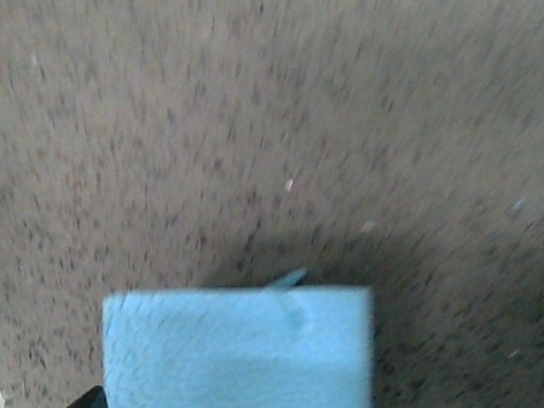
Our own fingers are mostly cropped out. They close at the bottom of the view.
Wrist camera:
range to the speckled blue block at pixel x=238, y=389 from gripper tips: 1.8 centimetres.
